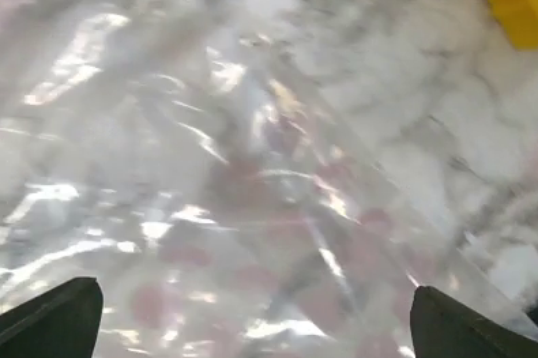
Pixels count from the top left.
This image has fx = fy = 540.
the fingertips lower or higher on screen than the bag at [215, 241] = lower
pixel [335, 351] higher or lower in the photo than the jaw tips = lower
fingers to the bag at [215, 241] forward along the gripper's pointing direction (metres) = 0.113
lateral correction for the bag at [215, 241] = left
